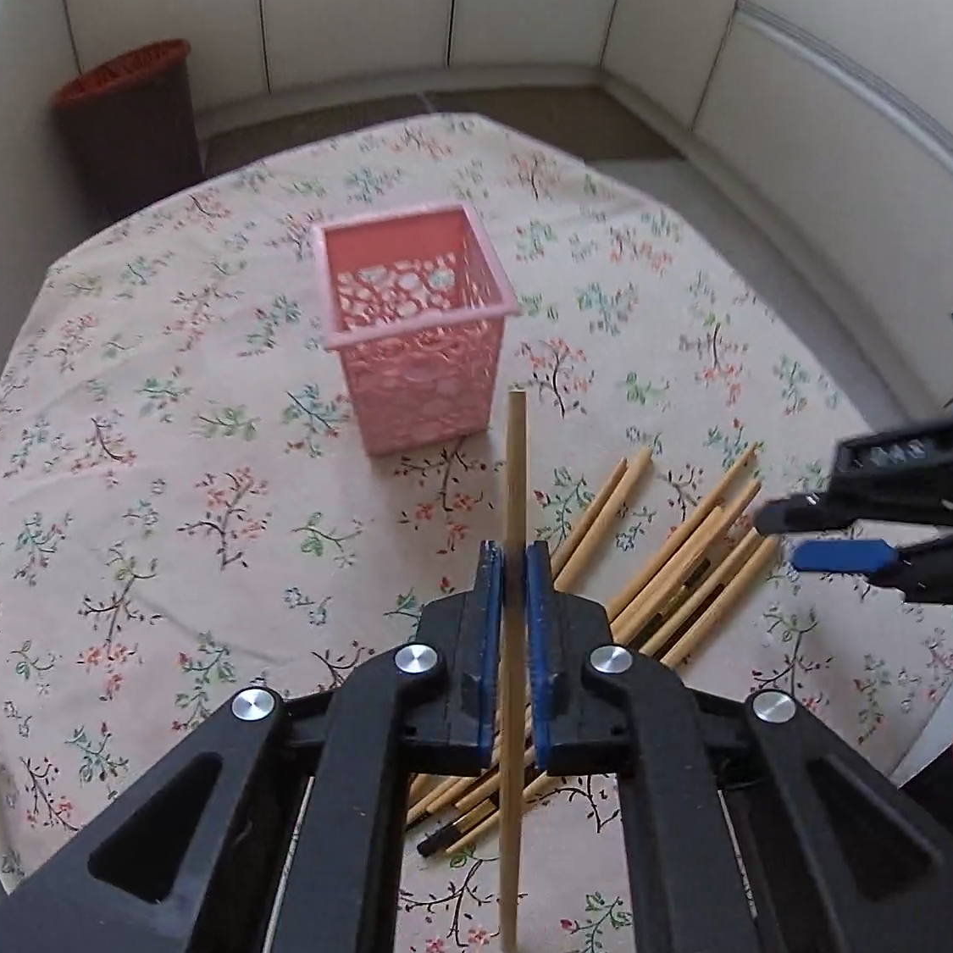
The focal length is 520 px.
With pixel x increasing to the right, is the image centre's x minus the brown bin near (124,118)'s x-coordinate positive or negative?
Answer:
positive
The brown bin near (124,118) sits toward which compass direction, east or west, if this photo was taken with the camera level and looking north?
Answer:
west
